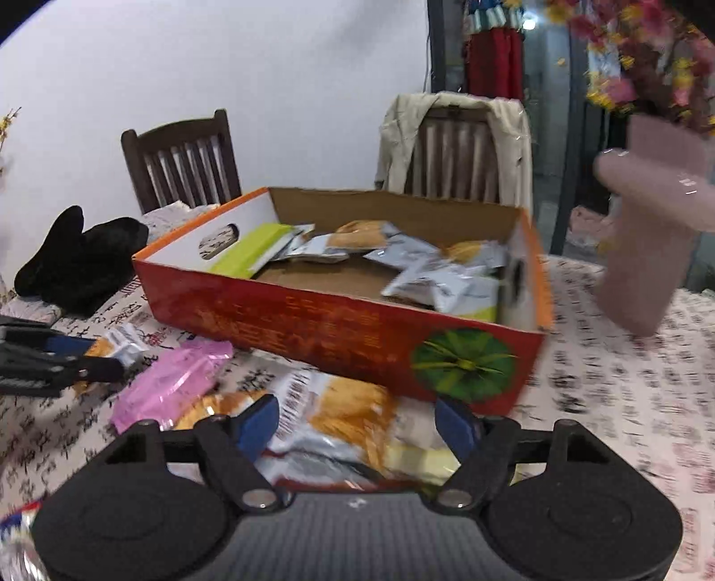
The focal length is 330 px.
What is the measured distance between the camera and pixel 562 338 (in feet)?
0.777

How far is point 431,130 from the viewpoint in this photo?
0.937 m

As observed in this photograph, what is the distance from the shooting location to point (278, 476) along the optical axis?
15.3 cm

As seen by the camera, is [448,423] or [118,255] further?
[118,255]

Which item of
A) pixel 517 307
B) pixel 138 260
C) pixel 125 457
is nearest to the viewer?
pixel 125 457

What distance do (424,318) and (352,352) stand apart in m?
0.054

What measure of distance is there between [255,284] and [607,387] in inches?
9.93

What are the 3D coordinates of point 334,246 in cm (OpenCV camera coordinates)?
(-2.4, -7.6, 32.8)

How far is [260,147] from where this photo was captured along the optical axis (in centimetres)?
112.1

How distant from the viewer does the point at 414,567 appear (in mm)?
40

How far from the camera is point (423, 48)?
3.767 feet

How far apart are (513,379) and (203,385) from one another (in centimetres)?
17.8

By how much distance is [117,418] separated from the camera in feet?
0.532

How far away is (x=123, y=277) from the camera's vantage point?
0.342 meters

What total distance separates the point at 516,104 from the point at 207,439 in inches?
44.01

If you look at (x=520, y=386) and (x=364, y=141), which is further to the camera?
(x=364, y=141)

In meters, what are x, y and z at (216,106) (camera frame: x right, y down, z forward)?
(-0.469, -0.715, 0.853)

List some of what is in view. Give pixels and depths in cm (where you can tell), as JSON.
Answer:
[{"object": "pink vase", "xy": [648, 250]}, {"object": "red cardboard box", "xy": [335, 330], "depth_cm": 18.8}, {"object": "black garment", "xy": [80, 259], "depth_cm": 33.0}]
